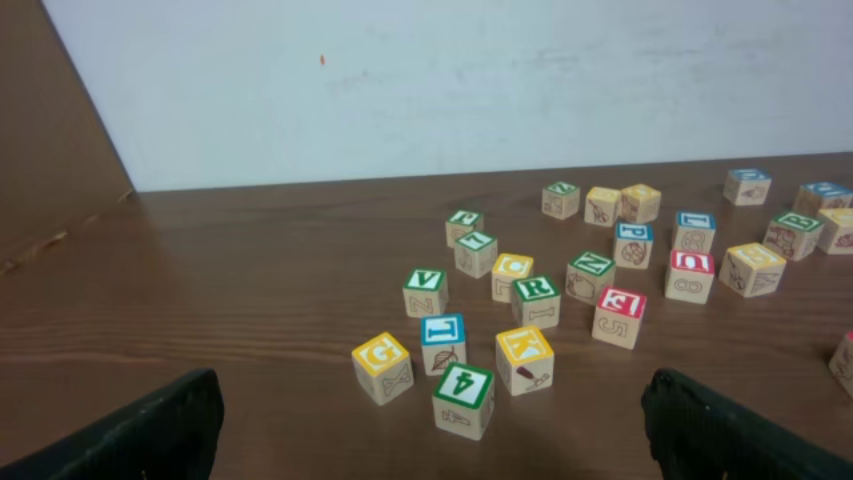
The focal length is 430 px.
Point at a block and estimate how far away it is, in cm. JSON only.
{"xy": [380, 358], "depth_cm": 28.8}
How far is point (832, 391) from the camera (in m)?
0.269
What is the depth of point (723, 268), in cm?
36.1
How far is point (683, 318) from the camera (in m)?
0.334
